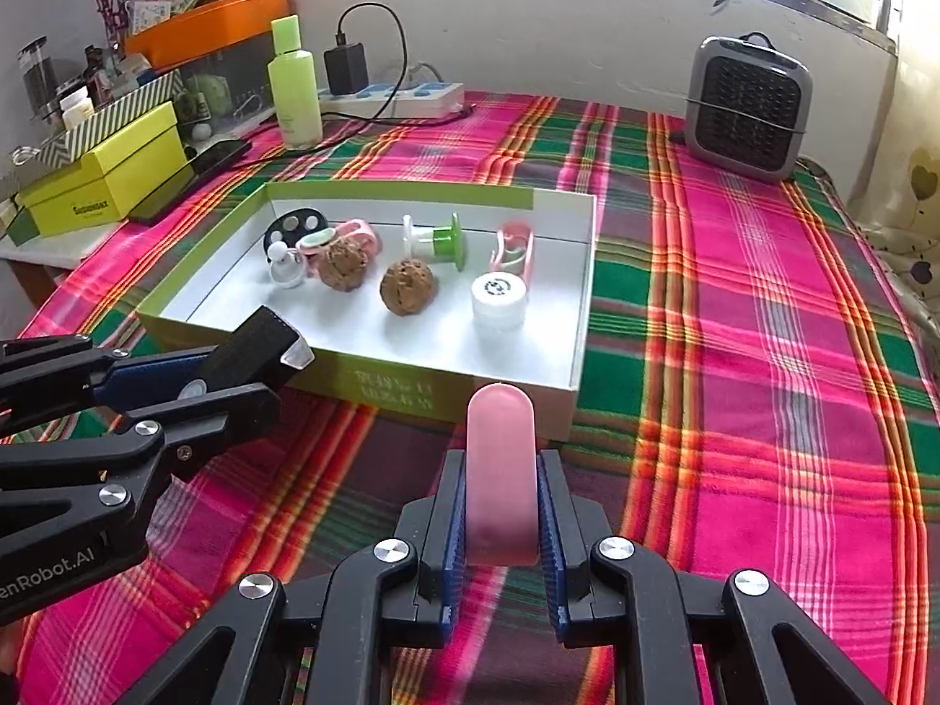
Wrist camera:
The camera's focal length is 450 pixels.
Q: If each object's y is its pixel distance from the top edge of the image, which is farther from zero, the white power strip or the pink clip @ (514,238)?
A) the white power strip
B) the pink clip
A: B
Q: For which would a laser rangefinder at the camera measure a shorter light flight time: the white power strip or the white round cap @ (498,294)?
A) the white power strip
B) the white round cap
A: B
